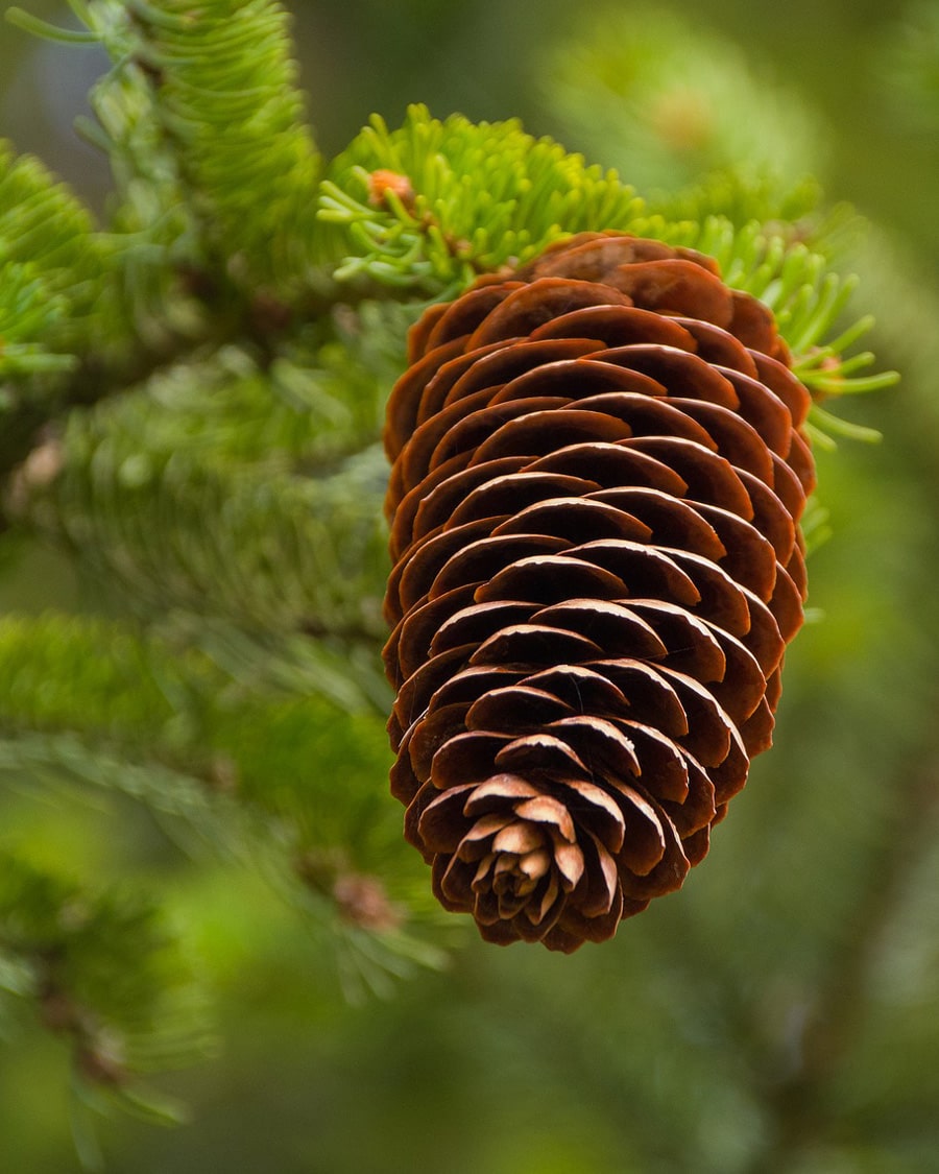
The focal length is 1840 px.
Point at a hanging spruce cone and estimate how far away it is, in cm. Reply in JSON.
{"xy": [591, 580], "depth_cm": 20.5}
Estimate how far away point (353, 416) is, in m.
0.279
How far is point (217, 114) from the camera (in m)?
0.231
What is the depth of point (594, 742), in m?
0.200
